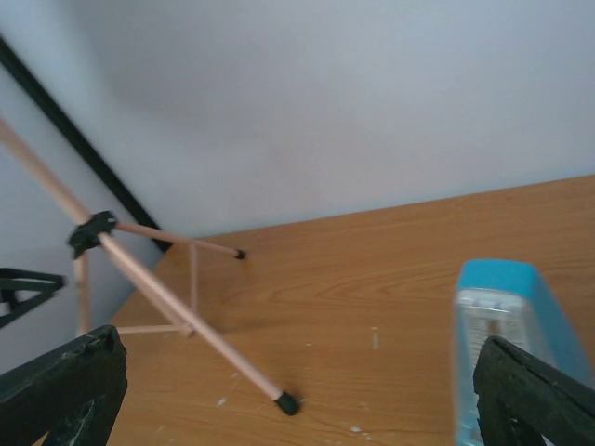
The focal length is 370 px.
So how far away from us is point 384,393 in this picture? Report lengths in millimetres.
Around 388 millimetres.

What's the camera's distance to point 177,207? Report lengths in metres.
Maybe 0.894 metres.

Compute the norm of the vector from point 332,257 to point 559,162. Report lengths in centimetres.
~35.9 centimetres

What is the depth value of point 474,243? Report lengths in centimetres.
It's roughly 49.5 centimetres from the lens.

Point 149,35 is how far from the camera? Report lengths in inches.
24.3 inches, roughly.

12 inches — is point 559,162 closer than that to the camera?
no

